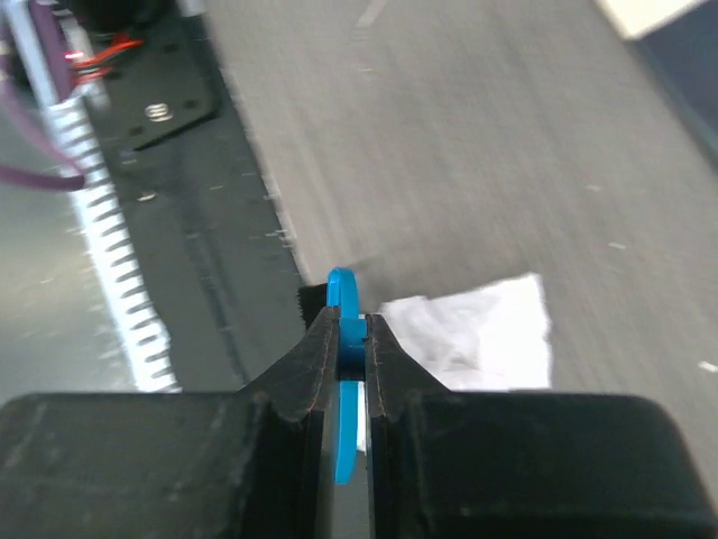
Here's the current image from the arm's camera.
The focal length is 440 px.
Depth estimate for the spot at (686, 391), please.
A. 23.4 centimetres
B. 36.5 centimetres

A. 23.4 centimetres

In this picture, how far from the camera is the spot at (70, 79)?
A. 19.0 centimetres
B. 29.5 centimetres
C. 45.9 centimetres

B. 29.5 centimetres

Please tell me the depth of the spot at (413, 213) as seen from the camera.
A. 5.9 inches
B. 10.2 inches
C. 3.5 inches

B. 10.2 inches

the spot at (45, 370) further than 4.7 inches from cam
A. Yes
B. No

A. Yes

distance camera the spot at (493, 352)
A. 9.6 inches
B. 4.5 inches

A. 9.6 inches

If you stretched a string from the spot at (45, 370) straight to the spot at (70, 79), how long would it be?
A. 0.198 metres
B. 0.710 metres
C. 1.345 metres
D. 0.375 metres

A. 0.198 metres

